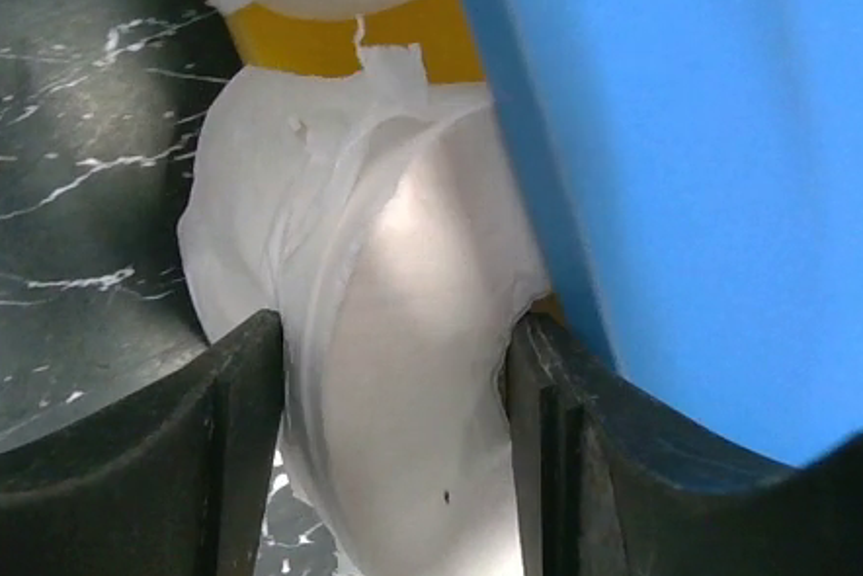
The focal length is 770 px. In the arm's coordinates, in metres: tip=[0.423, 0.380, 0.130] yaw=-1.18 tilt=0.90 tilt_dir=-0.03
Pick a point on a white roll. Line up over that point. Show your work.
White roll: pixel (381, 252)
Going straight down, the gripper lands at: (399, 324)
Offset right in the picture ≈ -0.012 m
Offset up in the picture ≈ 0.016 m
Picture right, in the arm's axes = (cos(yaw), sin(yaw)) = (cos(-1.18), sin(-1.18)) = (0.381, -0.925)
Picture up, in the arm's axes = (-sin(yaw), cos(yaw)) = (0.925, 0.381)
Move = offset right * picture right + offset up * picture up = -0.012 * (0.381, -0.925) + 0.016 * (0.925, 0.381) = (0.010, 0.017) m
Goal = tip + move = (0.423, 0.380) + (0.010, 0.017) = (0.433, 0.397) m
Distance to move = sqrt(0.010^2 + 0.017^2) = 0.01972 m
Lined up before the move (within 0.02 m)? 0.01972 < 0.02, so yes
